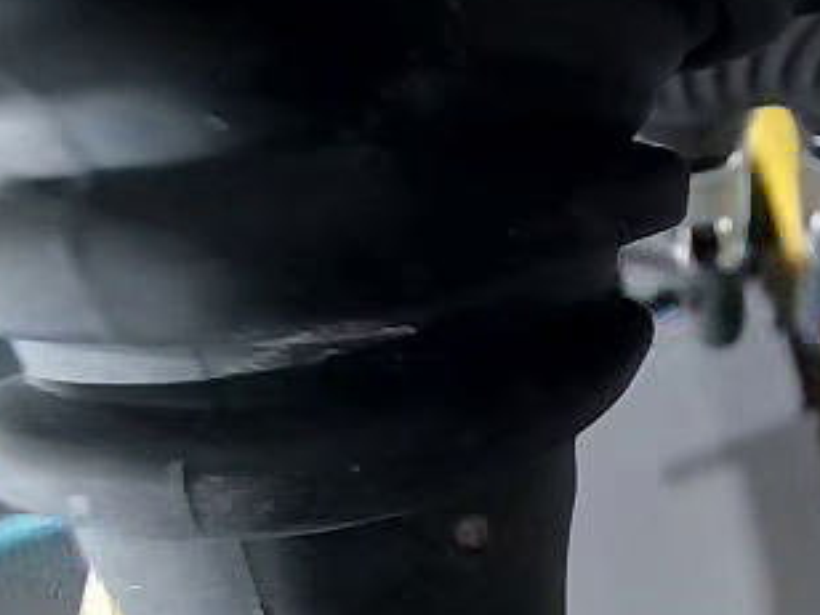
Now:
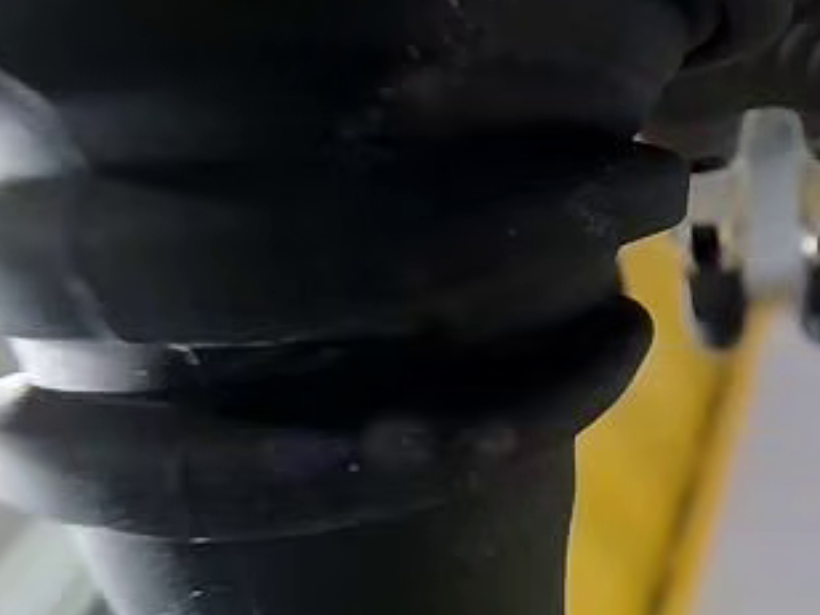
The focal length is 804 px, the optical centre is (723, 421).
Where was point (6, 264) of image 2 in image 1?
on the gripper
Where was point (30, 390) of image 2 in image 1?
on the gripper
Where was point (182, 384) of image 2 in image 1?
on the gripper
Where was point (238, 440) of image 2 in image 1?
on the gripper
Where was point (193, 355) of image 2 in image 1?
on the gripper
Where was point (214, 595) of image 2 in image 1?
on the gripper
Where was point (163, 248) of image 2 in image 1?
on the gripper
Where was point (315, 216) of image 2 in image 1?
on the gripper
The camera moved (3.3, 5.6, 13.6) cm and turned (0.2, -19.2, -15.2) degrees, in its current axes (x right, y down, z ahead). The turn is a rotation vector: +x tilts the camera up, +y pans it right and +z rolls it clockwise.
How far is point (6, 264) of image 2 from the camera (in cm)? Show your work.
Same point in image 1: it moves with the camera, so can't triangulate
Estimated depth ≈ 4.4 cm
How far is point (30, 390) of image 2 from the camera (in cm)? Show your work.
Same point in image 1: it moves with the camera, so can't triangulate
Estimated depth ≈ 5.3 cm
